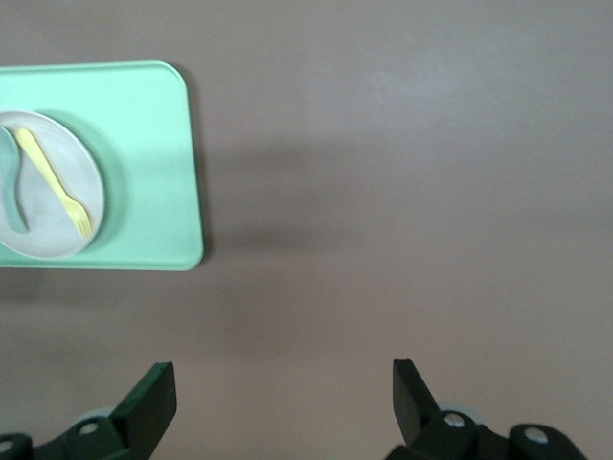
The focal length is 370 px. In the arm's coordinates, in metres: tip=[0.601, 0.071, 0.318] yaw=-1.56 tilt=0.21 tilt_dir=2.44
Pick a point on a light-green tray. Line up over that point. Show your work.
Light-green tray: pixel (126, 109)
Going straight down, the gripper lands at: (332, 209)
Gap right in the image ≈ -0.259 m
Gap up in the image ≈ 0.126 m
Image right, in the arm's axes = (cos(yaw), sin(yaw)) = (cos(-1.56), sin(-1.56)) = (0.011, -1.000)
Image up, in the arm's axes = (-sin(yaw), cos(yaw)) = (1.000, 0.011)
Move = gap right × image right + gap up × image up = -0.259 × (0.011, -1.000) + 0.126 × (1.000, 0.011) = (0.123, 0.260) m
New position = tip + move = (0.601, 0.071) + (0.123, 0.260) = (0.724, 0.331) m
Length of the move = √(0.123² + 0.260²) = 0.288 m
Lined up already (within 0.02 m)? 0.288 ≥ 0.02, so no
